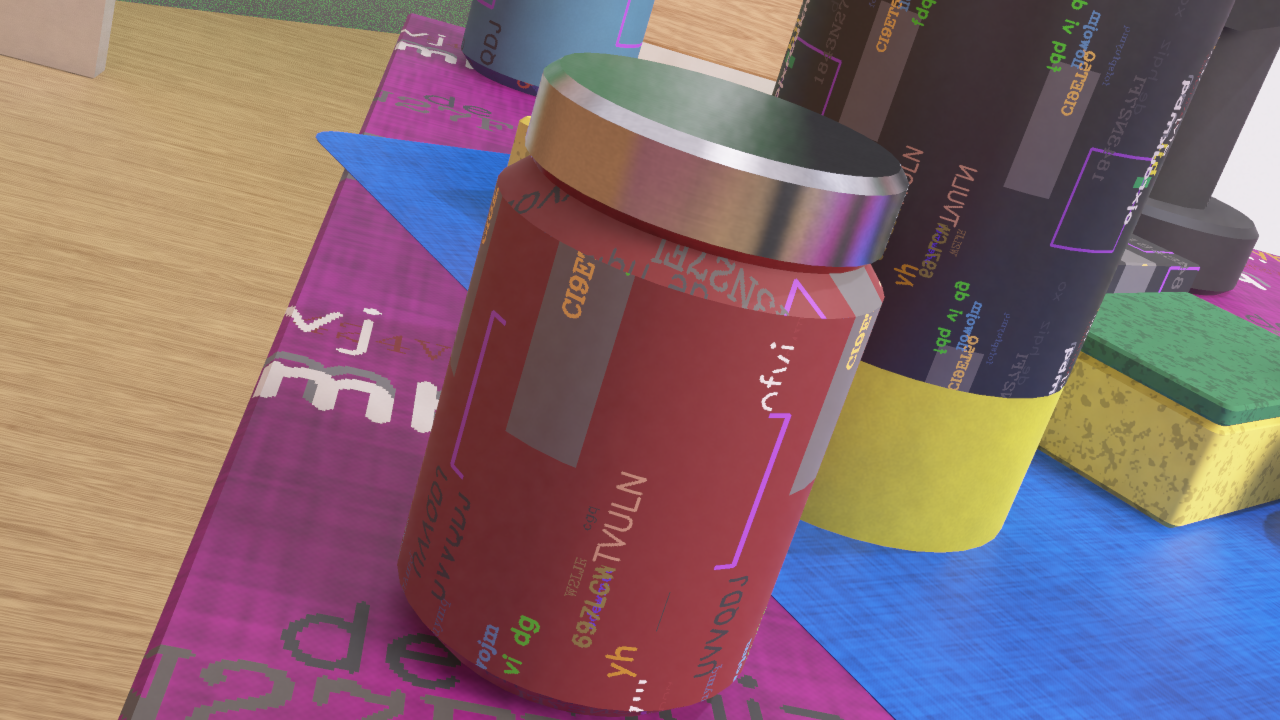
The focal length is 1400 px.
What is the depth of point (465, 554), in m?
0.215
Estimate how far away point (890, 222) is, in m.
0.207
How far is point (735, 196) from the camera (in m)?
0.189
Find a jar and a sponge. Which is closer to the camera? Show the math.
Jar: at (644, 383), depth ≈ 19.6 cm
Sponge: at (1172, 408), depth ≈ 37.0 cm
Compare the depths: 19.6 < 37.0
Closer: jar
